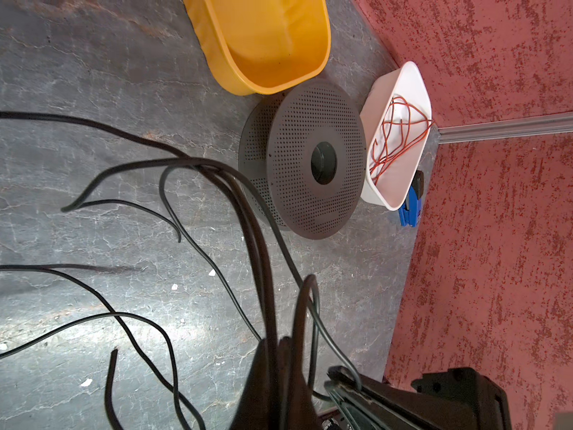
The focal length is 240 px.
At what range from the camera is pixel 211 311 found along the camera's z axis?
1.058 ft

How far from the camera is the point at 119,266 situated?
245mm

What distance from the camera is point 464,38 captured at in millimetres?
475

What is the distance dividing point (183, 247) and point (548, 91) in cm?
78.5

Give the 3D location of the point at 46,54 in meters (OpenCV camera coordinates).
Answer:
(-0.203, -0.126, 0.192)

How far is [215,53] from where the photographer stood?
9.74 inches

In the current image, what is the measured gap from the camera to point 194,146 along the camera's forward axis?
0.28 meters

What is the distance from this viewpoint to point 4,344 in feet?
0.64

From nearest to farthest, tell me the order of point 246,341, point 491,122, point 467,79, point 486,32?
point 246,341
point 486,32
point 467,79
point 491,122

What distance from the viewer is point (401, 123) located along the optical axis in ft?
1.84

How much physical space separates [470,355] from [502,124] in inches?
22.34

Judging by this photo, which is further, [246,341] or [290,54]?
[246,341]

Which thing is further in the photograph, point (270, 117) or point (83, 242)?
point (270, 117)

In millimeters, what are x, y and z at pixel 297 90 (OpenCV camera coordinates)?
(12, -138, 287)

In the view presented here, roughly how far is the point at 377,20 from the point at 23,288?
0.65 meters

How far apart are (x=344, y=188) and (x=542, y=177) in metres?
0.59

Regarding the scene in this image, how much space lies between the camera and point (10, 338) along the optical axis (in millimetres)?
198

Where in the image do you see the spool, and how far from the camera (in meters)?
(305, 159), 0.310 meters
